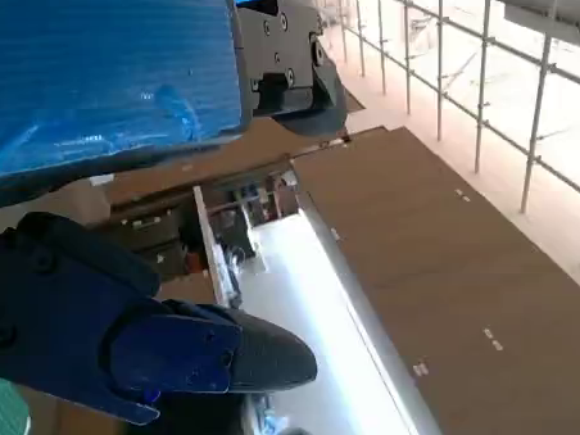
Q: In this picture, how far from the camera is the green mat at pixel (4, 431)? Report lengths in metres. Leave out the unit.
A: 0.49
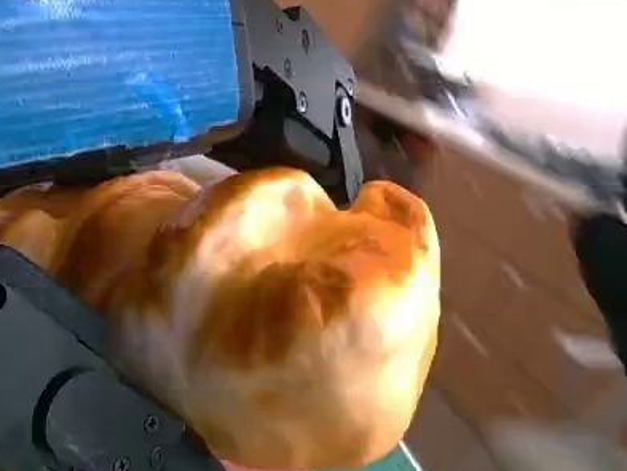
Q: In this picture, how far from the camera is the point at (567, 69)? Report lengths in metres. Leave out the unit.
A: 2.30
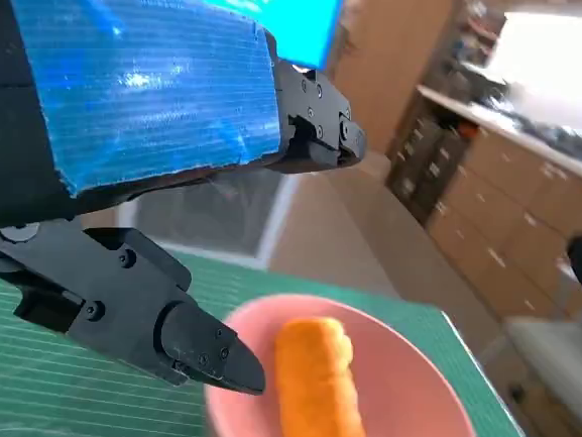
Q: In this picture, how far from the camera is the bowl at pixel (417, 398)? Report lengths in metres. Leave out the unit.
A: 0.32
